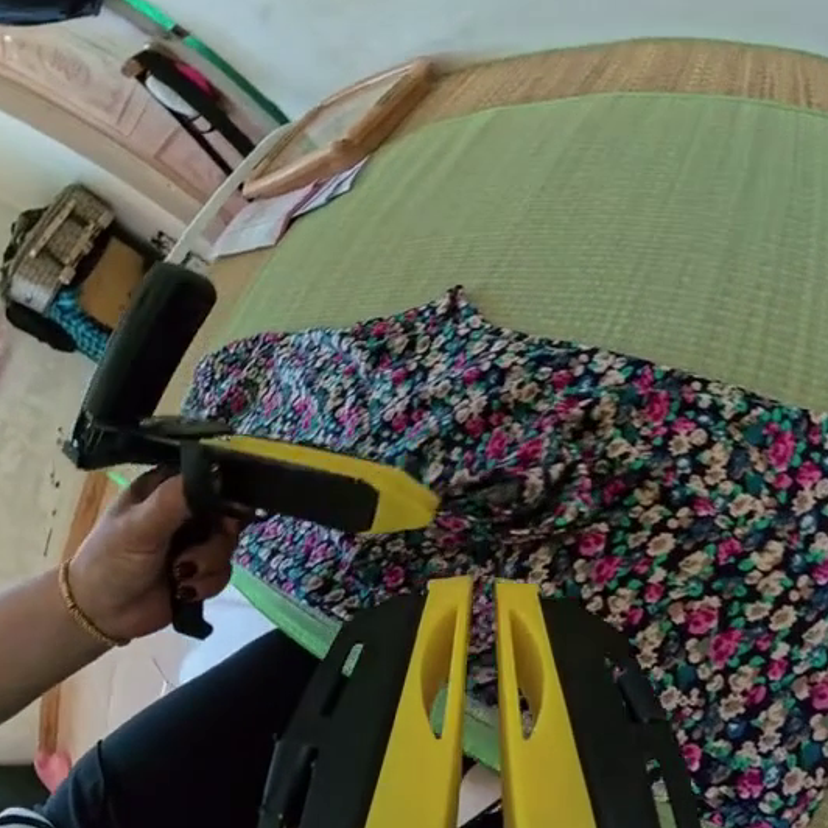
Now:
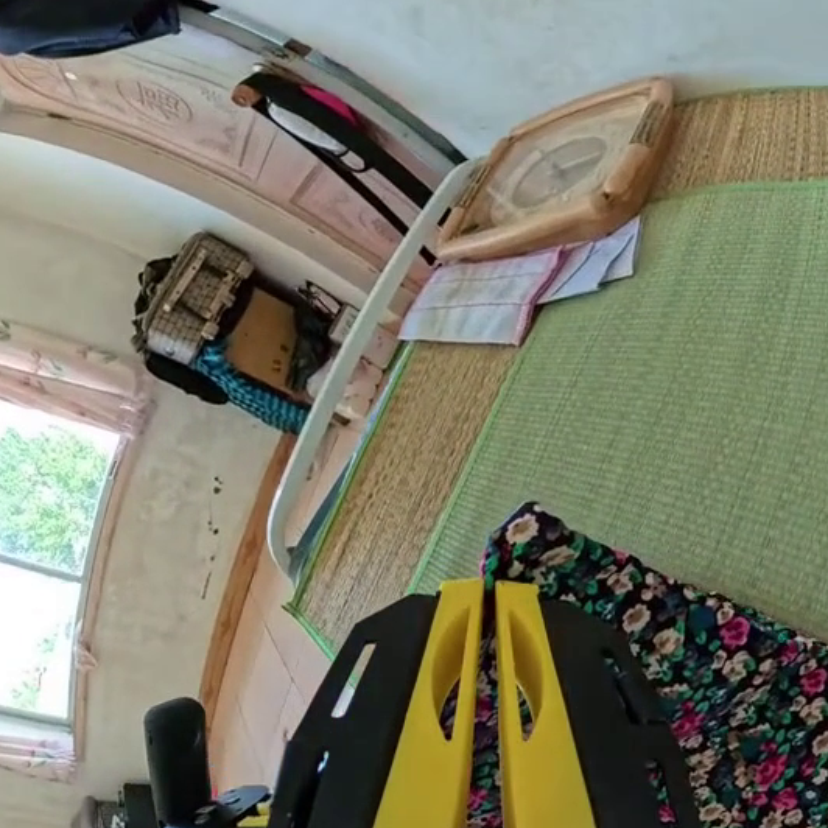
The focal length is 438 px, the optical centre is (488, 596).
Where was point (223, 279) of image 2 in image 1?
[85, 227]
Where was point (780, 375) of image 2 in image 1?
[405, 221]
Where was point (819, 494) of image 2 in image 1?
[404, 271]
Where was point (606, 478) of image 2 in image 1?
[296, 304]
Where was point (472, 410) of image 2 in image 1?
[238, 293]
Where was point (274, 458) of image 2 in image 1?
hidden
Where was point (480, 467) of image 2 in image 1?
[232, 325]
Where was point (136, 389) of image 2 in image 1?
out of view
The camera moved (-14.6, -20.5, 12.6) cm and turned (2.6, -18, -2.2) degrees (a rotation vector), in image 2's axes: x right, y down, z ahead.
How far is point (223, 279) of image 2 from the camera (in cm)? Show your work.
In image 1: (85, 227)
Lens distortion: too large to triangulate
Estimated depth ≈ 101.4 cm
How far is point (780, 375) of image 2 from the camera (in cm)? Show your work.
In image 1: (405, 221)
Lens distortion: too large to triangulate
Estimated depth ≈ 22.2 cm
